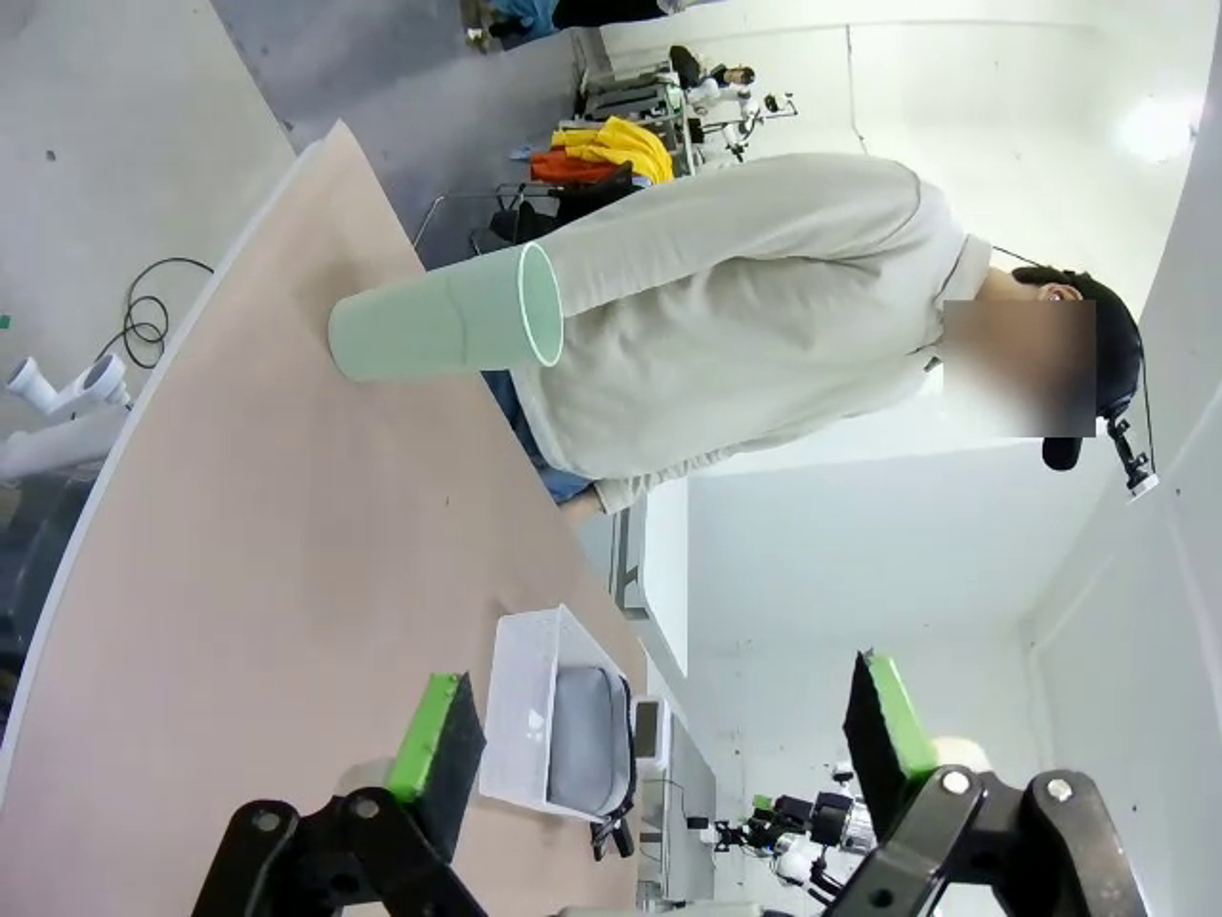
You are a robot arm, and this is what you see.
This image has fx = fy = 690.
Operator: What's the pale green cup's width?
Robot: Approx. 7.0 centimetres
Operator: how long the pale green cup in real life
Robot: Approx. 17.4 centimetres
